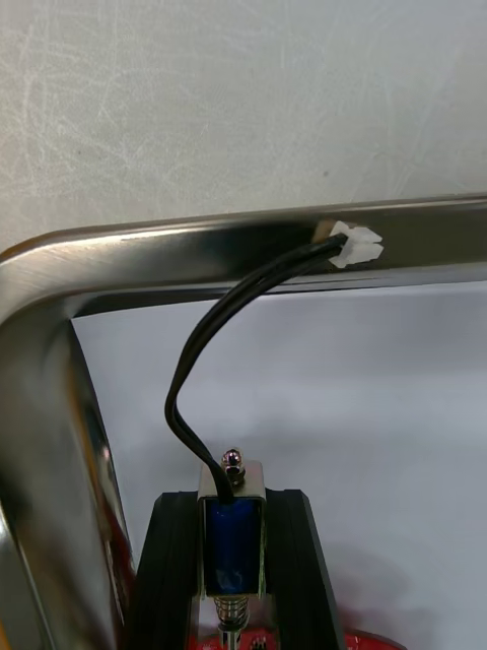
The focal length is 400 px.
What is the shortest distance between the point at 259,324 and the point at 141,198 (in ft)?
0.142

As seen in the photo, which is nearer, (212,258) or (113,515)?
(212,258)

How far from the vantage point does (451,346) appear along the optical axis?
10.7 cm

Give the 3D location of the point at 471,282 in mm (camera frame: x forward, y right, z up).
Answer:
(103, 61, 8)

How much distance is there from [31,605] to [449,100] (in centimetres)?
15.5

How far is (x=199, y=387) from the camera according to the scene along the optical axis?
0.362 ft

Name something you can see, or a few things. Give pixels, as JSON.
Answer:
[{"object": "black lead", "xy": [185, 368]}]

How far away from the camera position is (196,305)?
0.102 m

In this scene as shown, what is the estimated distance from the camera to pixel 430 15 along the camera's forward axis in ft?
0.283

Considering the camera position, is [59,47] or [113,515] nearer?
[59,47]

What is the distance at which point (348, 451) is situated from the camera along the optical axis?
11.7 cm

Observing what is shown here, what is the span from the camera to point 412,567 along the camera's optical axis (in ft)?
0.423

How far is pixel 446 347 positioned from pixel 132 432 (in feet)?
0.296

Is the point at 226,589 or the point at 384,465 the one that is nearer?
the point at 226,589

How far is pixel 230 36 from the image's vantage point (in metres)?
0.088

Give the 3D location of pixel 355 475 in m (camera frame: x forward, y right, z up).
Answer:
(0.119, 0.036, -0.048)

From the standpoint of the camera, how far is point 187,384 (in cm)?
11.0

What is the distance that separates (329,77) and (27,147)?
0.237 ft
